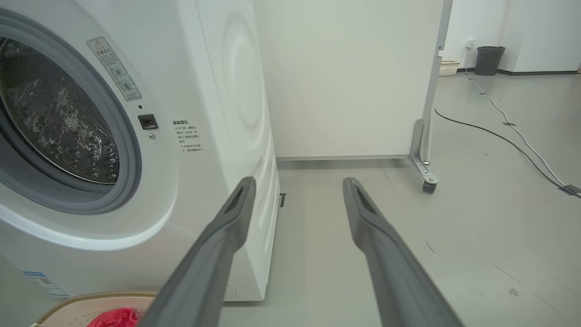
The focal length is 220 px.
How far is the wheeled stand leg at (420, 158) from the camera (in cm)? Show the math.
Actual size: about 24.4 cm
Opposite edges: (414, 129), (428, 192)
Size in the image = sqrt((428 - 414)^2 + (192 - 129)^2) = 65 px
Depth = focal length * actual size / size in the image = 220 * 24.4 / 65 = 82.6 cm
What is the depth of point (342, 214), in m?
0.754
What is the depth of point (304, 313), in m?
0.494
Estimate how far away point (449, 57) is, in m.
2.492
